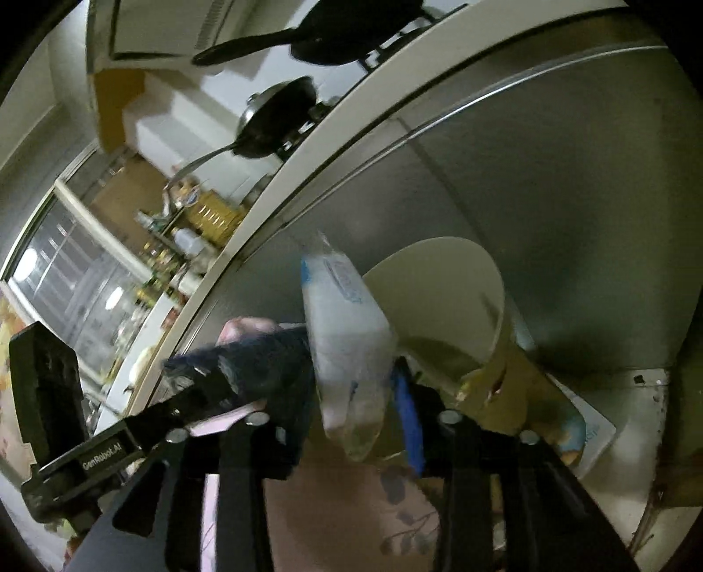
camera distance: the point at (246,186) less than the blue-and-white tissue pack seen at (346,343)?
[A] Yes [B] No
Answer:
[B]
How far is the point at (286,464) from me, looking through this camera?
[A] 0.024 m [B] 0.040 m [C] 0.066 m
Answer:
[C]
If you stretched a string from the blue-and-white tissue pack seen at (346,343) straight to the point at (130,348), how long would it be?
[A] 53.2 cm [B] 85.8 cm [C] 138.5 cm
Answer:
[C]
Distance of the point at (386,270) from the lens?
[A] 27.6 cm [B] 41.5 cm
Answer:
[A]
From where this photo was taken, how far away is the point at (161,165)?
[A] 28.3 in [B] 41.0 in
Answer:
[B]
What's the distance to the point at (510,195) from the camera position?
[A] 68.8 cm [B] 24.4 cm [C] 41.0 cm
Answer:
[B]
